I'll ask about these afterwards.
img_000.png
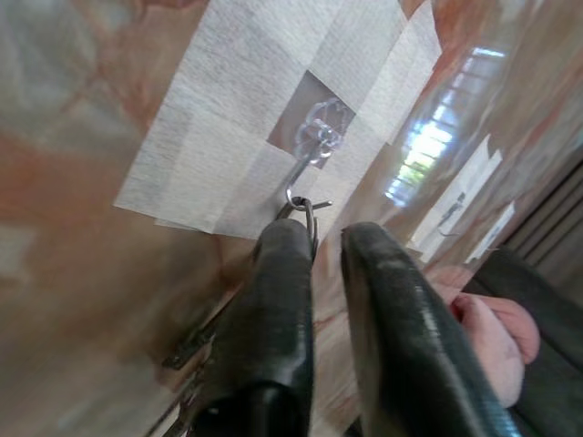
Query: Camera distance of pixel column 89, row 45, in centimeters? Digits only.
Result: 6.6
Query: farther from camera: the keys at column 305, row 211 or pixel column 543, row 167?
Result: pixel column 543, row 167
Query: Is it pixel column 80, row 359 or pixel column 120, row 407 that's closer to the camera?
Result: pixel column 80, row 359
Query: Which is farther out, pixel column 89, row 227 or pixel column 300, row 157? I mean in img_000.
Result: pixel column 300, row 157
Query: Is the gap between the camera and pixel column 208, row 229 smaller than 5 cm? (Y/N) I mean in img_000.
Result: N
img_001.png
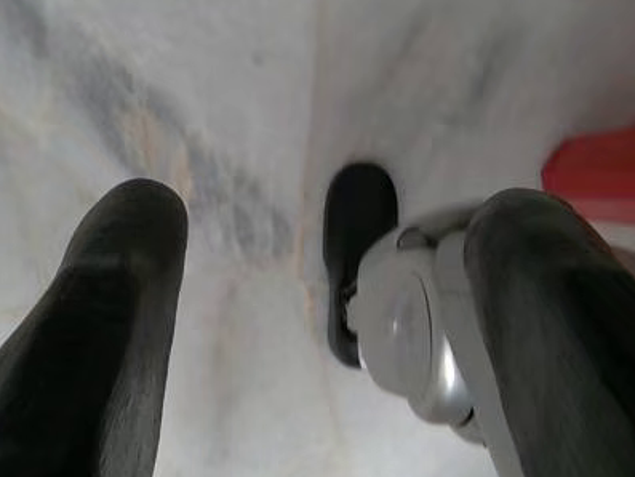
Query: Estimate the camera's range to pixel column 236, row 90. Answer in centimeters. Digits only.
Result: 62.3
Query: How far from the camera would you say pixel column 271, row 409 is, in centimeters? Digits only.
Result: 66.5
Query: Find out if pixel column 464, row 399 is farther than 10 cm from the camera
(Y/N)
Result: Y
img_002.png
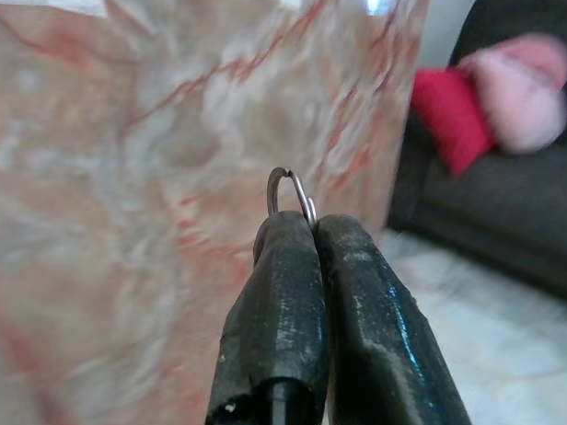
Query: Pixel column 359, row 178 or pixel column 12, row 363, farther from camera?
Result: pixel column 359, row 178
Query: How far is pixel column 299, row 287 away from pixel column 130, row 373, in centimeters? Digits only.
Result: 34.4
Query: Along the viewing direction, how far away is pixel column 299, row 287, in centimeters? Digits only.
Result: 6.2
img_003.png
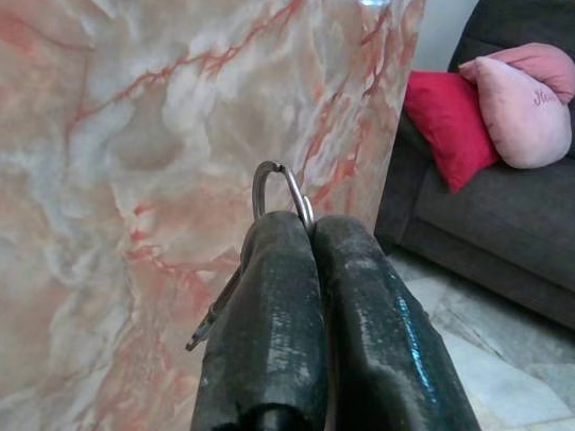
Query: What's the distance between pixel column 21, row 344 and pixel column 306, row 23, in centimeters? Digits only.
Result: 36.0
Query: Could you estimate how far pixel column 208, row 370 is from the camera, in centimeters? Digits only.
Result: 6.0
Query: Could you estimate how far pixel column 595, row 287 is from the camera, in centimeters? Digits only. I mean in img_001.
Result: 7.5
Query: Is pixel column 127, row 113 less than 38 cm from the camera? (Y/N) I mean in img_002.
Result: Y
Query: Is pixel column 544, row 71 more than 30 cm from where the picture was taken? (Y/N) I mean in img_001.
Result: Y
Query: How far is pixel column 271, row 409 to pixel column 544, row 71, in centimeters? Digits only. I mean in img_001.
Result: 42.9
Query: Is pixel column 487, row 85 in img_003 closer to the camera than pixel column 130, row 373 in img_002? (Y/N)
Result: N
